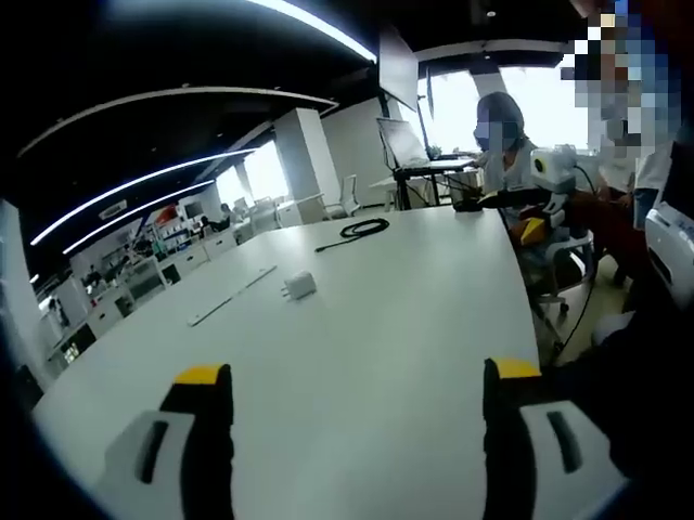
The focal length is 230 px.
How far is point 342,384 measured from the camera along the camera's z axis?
0.686ft

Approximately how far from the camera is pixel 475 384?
162 mm

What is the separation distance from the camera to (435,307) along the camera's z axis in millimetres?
285

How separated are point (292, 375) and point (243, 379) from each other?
0.234 feet

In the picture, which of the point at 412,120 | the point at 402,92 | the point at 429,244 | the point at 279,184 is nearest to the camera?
the point at 429,244

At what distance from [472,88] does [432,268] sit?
4.901 meters

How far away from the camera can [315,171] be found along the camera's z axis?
4.203m

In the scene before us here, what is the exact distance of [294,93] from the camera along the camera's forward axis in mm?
3167

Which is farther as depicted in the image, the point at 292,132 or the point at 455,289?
the point at 292,132

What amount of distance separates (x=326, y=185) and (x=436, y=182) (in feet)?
10.149

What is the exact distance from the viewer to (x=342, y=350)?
10.16 inches

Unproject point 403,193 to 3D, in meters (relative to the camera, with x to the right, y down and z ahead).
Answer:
(0.241, -0.319, 1.040)

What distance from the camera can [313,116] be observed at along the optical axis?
13.674ft

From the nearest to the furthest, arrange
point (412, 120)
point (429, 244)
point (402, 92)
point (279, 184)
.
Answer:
point (429, 244) < point (402, 92) < point (412, 120) < point (279, 184)

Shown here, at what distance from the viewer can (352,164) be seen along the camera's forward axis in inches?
194.07

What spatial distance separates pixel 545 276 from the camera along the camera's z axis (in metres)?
0.657

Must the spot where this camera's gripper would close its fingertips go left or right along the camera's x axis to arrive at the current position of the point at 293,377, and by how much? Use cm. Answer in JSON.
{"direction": "left", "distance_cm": 6.6}

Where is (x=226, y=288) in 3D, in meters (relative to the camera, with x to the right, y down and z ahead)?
(-0.354, 0.079, 0.565)

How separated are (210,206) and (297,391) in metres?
7.658

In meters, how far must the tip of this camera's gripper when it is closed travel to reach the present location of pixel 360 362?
0.124

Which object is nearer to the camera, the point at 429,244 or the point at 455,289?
the point at 455,289

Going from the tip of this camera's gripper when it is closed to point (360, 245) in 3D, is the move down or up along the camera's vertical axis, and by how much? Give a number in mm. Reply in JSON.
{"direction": "up", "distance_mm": 90}

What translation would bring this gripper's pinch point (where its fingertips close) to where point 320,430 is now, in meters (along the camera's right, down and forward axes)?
(-0.027, 0.101, 0.036)

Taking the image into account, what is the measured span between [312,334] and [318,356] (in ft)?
0.162

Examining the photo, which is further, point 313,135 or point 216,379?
point 313,135

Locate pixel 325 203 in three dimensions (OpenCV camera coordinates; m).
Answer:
(-0.543, -1.136, 4.425)

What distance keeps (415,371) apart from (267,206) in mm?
2836
